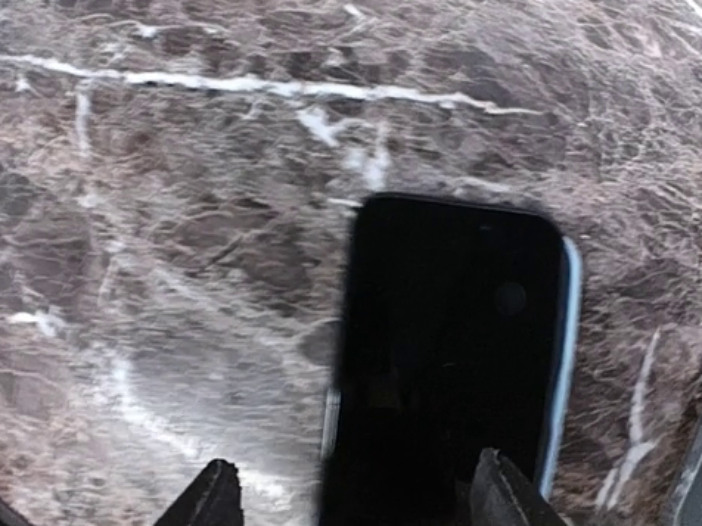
Input: Give me the fingertip distance to the phone at 453,367.
Output: Around 7.1 cm to the phone at 453,367.
